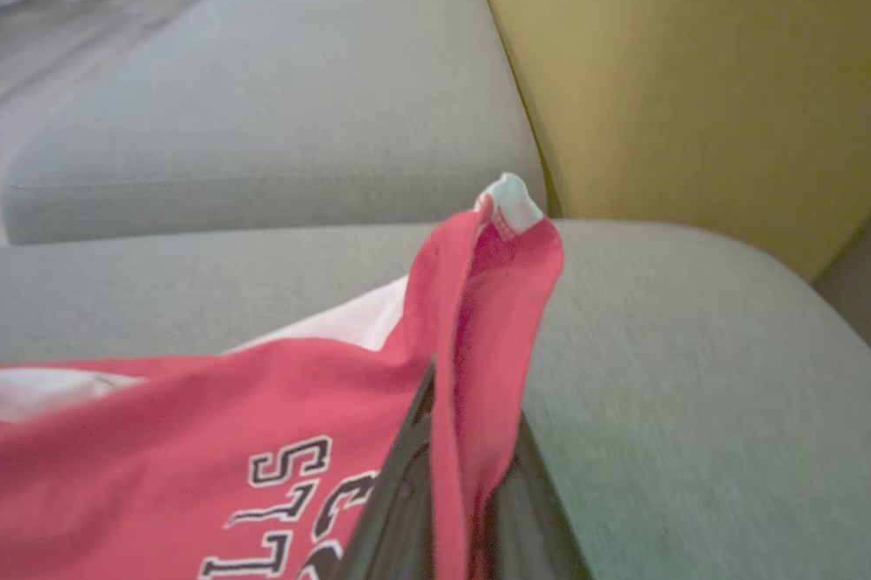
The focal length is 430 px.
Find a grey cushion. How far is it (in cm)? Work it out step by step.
Position in the image: (313, 107)
Edges: (61, 112), (516, 88)
Apparent size = sqrt((516 - 61)^2 + (112 - 88)^2) = 456 px
True size ≈ 50.6 cm
Depth = focal length * true size / apparent size = 430 * 50.6 / 456 = 47.7 cm
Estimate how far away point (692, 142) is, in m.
0.354
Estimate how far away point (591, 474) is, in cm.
17.3
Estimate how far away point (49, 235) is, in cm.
40.2
